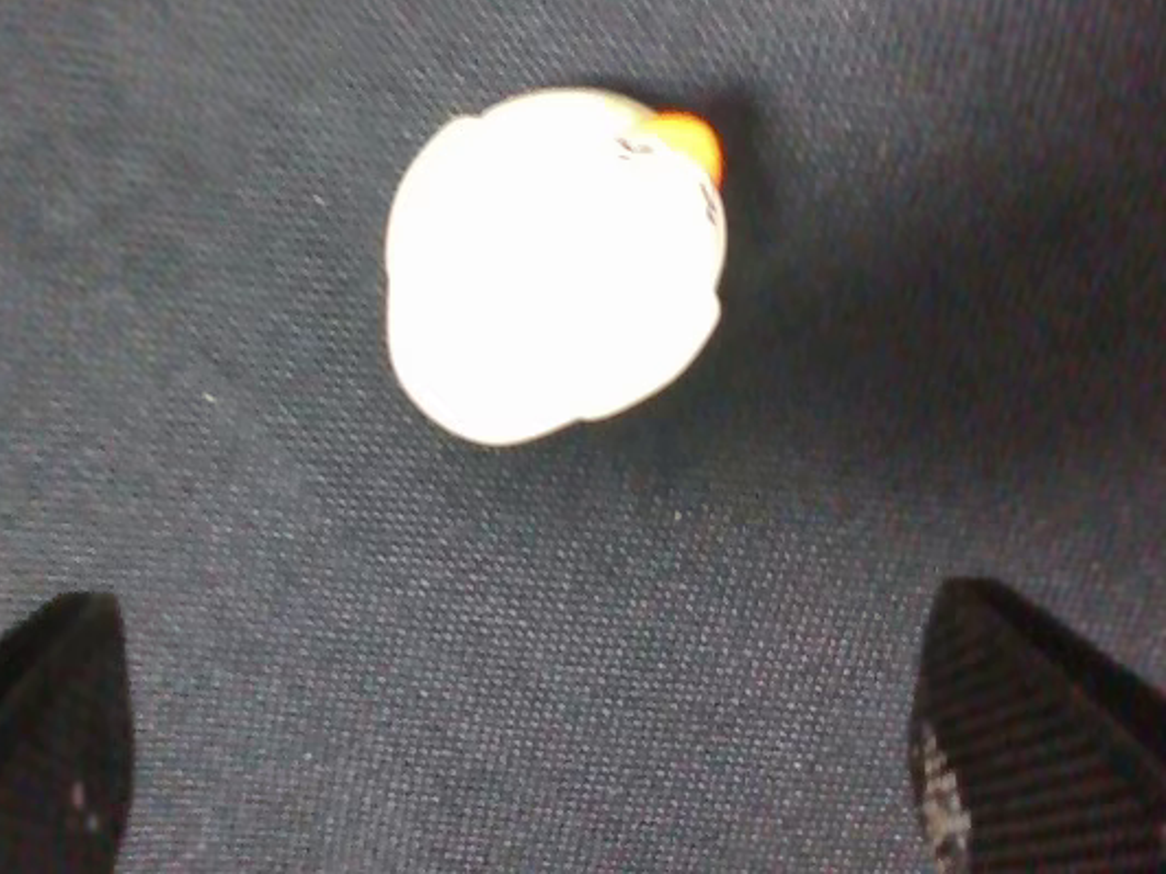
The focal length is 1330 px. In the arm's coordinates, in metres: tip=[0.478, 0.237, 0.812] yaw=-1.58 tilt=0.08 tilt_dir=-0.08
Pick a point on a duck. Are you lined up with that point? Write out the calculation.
Duck: pixel (553, 261)
Where the gripper would land: (498, 440)
Gap right in the picture ≈ 0.007 m
Gap up in the picture ≈ 0.028 m
Picture right, in the arm's axes = (cos(yaw), sin(yaw)) = (cos(-1.58), sin(-1.58)) = (-0.009, -1.000)
Picture up, in the arm's axes = (-sin(yaw), cos(yaw)) = (1.000, -0.009)
Move = gap right × picture right + gap up × picture up = 0.007 × (-0.009, -1.000) + 0.028 × (1.000, -0.009) = (0.028, -0.007) m
Target = tip + move = (0.478, 0.237) + (0.028, -0.007) = (0.506, 0.230) m
Distance to move = √(0.028² + (-0.007)²) = 0.029 m
Lined up (within 0.02 m)? 0.029 ≥ 0.02, so no
